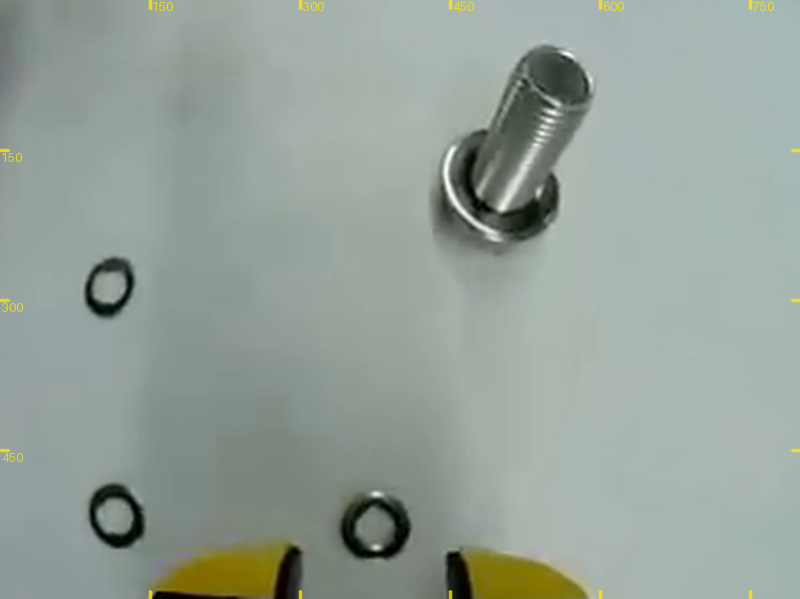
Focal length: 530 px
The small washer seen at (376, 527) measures 19 millimeters across.
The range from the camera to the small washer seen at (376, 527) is 139 millimeters.
